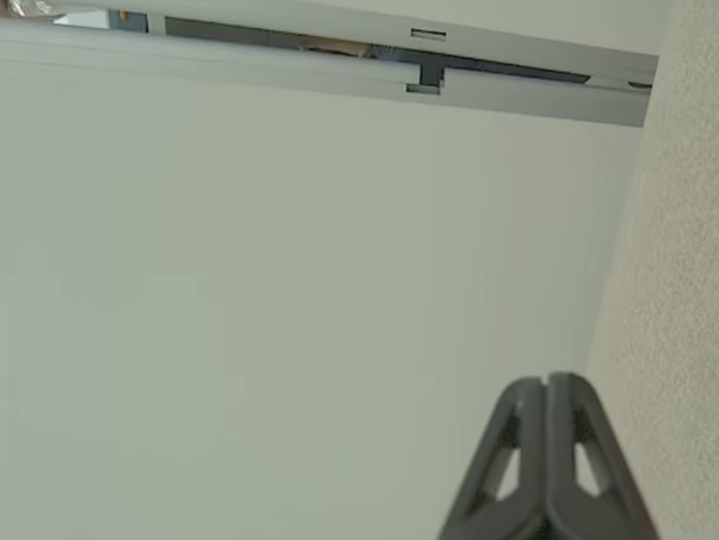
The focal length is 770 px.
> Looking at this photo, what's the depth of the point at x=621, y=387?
about 16.3 in
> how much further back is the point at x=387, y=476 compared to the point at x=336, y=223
about 6.7 in
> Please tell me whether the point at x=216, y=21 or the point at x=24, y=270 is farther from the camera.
the point at x=24, y=270
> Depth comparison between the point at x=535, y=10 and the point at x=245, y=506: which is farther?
the point at x=245, y=506
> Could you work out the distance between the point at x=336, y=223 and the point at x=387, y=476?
about 15.2 in
